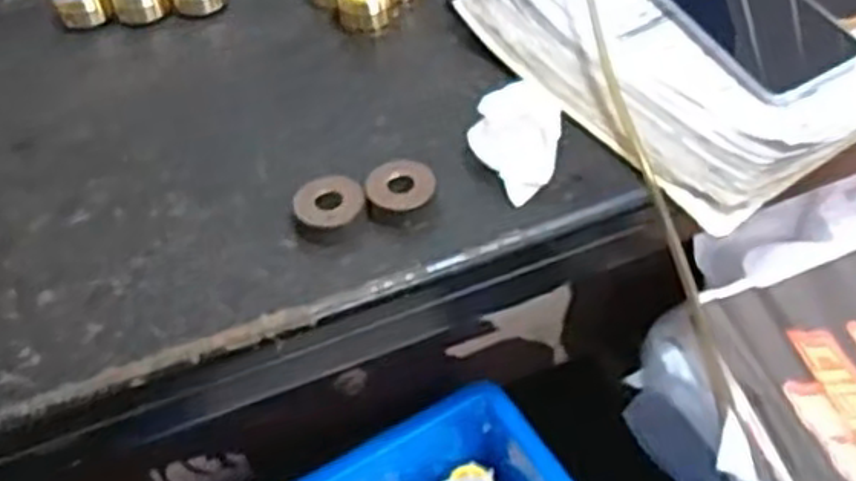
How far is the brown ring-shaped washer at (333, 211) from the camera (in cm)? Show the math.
Edges: (291, 207), (366, 207)
True size ≈ 4.3 cm
Size in the image = 366 - 291 = 75 px
Focal length ≈ 910 px
Distance = focal length * true size / size in the image = 910 * 4.3 / 75 = 52.2 cm
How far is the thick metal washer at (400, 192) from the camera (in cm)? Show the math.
Edges: (363, 189), (437, 189)
True size ≈ 4.3 cm
Size in the image = 437 - 363 = 74 px
Distance = focal length * true size / size in the image = 910 * 4.3 / 74 = 52.9 cm
